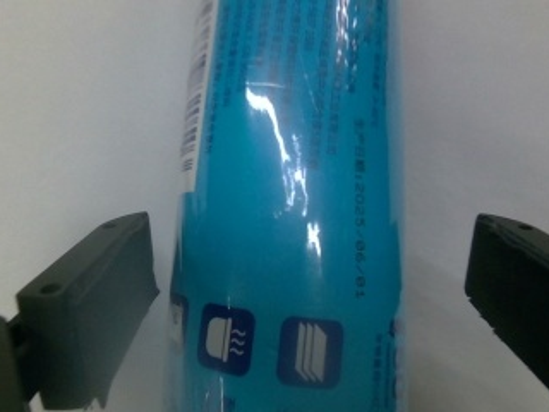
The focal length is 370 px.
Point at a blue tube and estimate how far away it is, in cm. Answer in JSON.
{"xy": [285, 289], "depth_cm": 7.4}
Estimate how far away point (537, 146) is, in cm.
13.5
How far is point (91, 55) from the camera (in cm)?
14.2
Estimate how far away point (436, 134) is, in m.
0.136
